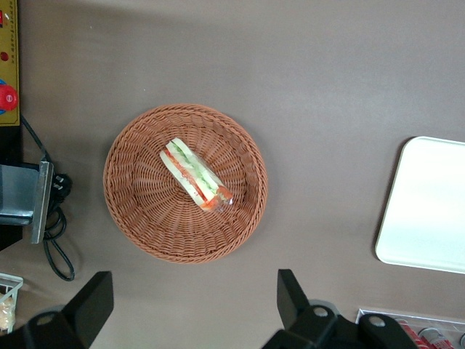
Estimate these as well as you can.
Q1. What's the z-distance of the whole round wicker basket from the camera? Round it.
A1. 55 centimeters

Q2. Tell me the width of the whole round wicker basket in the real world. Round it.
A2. 29 centimeters

